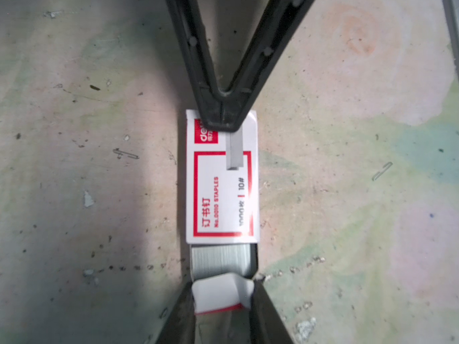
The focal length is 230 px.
Moving straight along its axis, the tool tip reaches the level of the red-and-white box at (222, 195) after 0.014 m.
In the left-right direction, the red-and-white box at (222, 195) is displaced from the claw by 0.001 m to the right.
In the camera picture, the jaws need to travel toward the red-and-white box at (222, 195) by going up.
